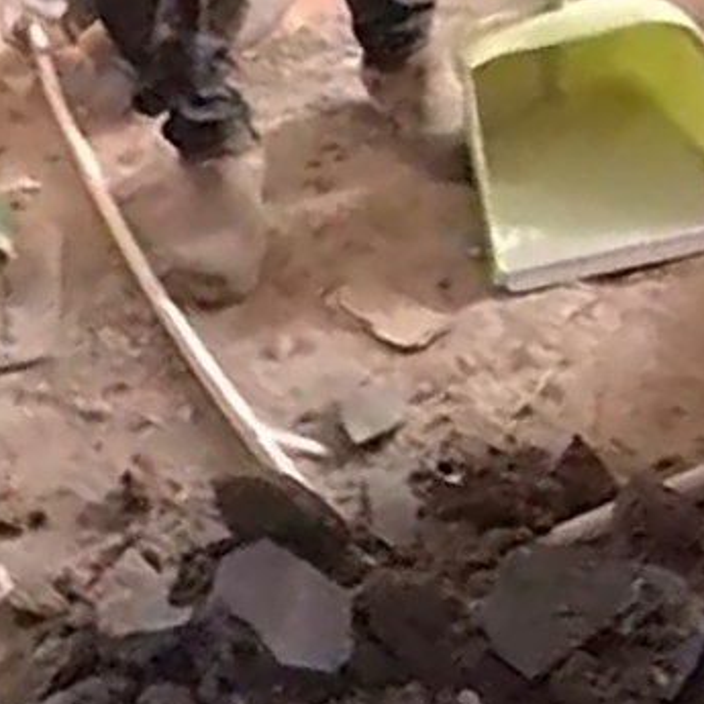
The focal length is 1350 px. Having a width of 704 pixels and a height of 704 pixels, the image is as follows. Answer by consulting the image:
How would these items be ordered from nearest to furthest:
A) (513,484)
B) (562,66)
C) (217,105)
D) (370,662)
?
(370,662)
(513,484)
(217,105)
(562,66)

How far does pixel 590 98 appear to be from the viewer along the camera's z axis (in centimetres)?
132.5

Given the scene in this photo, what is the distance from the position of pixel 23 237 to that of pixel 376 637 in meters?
0.731

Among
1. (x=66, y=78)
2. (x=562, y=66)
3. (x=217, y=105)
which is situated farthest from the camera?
(x=66, y=78)

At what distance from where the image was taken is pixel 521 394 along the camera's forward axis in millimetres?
1003

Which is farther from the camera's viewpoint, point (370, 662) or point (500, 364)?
point (500, 364)

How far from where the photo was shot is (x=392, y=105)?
1.368 metres

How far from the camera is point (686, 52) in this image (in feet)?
3.974

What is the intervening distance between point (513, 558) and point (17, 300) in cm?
61.2

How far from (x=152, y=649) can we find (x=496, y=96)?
2.824 feet

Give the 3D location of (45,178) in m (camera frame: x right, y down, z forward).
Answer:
(-0.324, -0.183, 1.428)

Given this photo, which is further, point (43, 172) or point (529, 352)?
point (43, 172)

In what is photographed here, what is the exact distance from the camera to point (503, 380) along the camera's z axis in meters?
1.025

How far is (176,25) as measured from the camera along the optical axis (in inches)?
46.35

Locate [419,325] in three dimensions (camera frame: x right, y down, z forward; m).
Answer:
(0.055, -0.021, 1.099)

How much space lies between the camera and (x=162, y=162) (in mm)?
1394

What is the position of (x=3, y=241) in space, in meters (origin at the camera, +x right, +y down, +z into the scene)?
(-0.307, -0.097, 1.183)

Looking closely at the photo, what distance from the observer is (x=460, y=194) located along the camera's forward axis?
4.104 feet

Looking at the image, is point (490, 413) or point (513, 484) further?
point (490, 413)

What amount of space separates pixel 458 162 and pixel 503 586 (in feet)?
1.958

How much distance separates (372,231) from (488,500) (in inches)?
16.80

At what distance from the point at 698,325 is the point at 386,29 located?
48.4 centimetres

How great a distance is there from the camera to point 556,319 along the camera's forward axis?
1.065 meters
